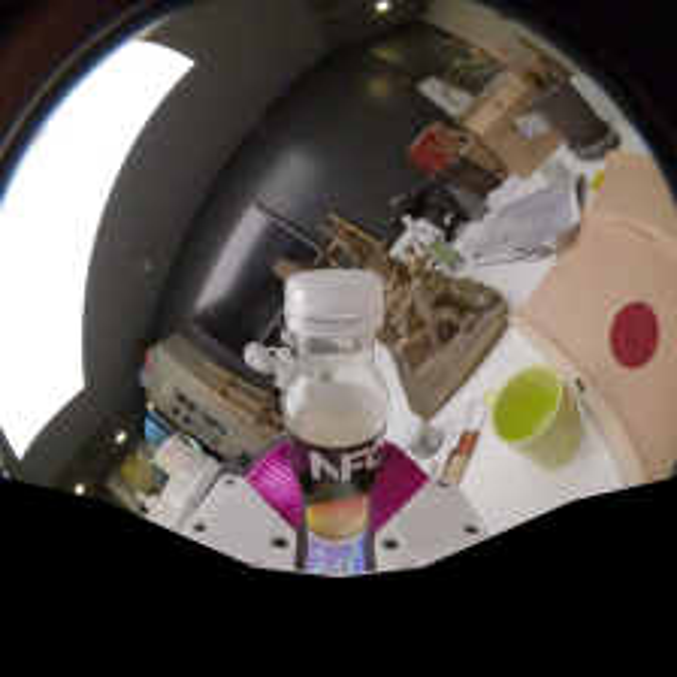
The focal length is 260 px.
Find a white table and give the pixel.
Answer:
[509,364]

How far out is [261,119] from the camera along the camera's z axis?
1.916 metres

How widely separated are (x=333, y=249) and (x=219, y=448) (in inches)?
109.09

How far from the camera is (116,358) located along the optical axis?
2.191m

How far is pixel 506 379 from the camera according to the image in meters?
0.327

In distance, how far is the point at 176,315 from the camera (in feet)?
9.032

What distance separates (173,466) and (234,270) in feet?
6.248

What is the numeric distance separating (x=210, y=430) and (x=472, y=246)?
3243 millimetres

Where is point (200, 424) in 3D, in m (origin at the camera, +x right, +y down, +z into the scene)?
(-1.712, 1.077, 2.796)

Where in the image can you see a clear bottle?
(336, 394)

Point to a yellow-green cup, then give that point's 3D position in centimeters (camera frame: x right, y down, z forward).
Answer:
(536, 415), at (21.4, 8.6, 21.8)

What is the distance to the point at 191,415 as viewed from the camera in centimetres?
275.6

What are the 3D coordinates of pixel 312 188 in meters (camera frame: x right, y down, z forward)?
(-0.254, -1.375, 2.171)

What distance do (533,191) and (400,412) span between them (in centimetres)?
68.5

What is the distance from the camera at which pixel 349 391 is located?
3.52 inches

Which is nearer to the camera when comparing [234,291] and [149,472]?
[234,291]

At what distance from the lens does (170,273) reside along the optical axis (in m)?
2.577

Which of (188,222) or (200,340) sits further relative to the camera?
(200,340)

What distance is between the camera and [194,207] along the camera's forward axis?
88.63 inches

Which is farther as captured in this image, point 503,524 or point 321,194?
point 321,194
